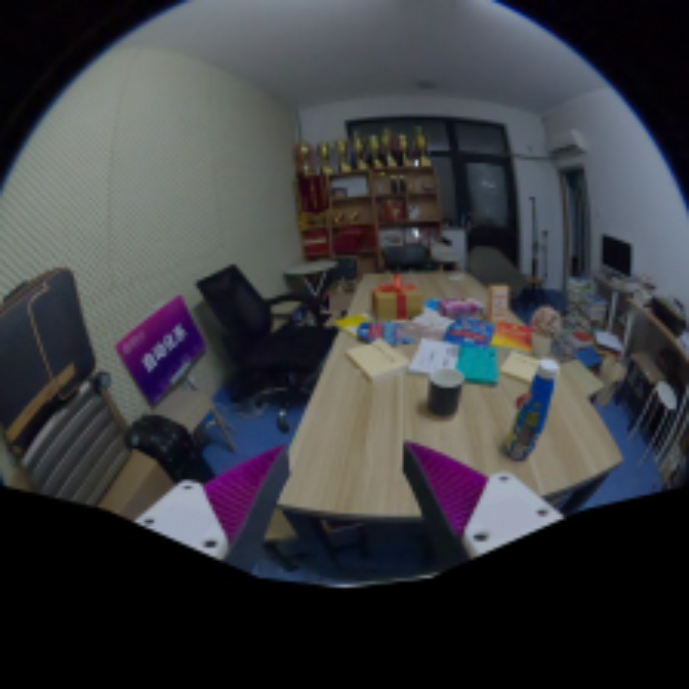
Under 500 centimetres from the camera, the shelves located at x=370, y=201?
Yes.
Give me the depth of the long wooden table located at x=370, y=432. Report lengths in centimetres. Round it.
Estimated at 58 centimetres.
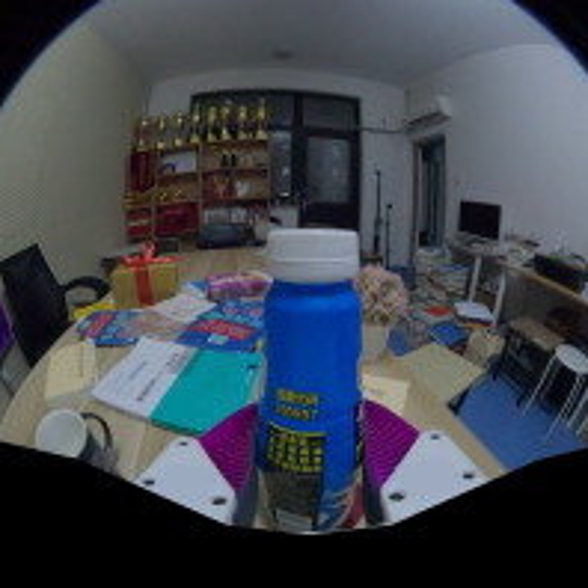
Under 400 centimetres from the camera, the spot at x=289, y=197?
Yes.
Give me the depth of the cluttered table located at x=155, y=369. Report lengths in centimetres. Round it.
Estimated at 38 centimetres.
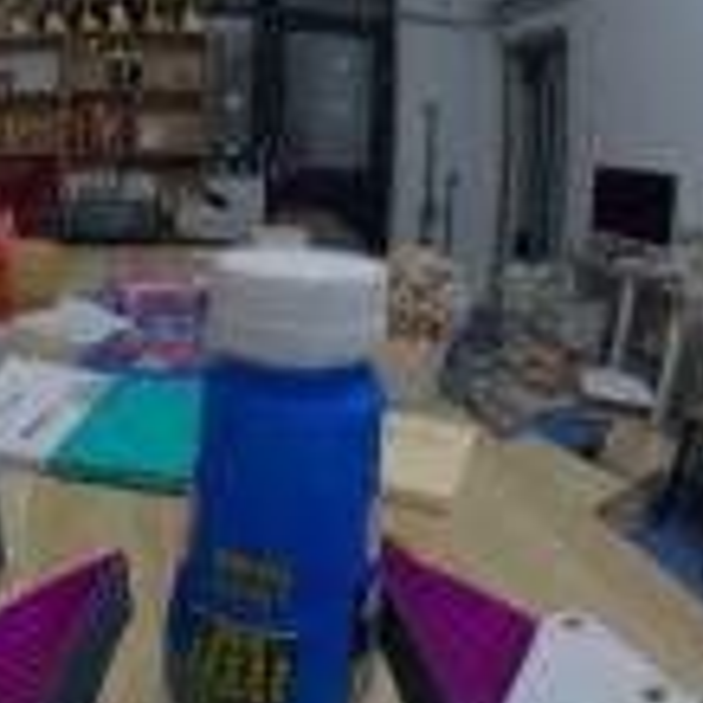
Under 600 centimetres from the camera, the monitor located at x=635, y=216?
Yes.
Give me the depth of the spot at x=125, y=293. Report lengths in centimetres. Round it.
Estimated at 81 centimetres.
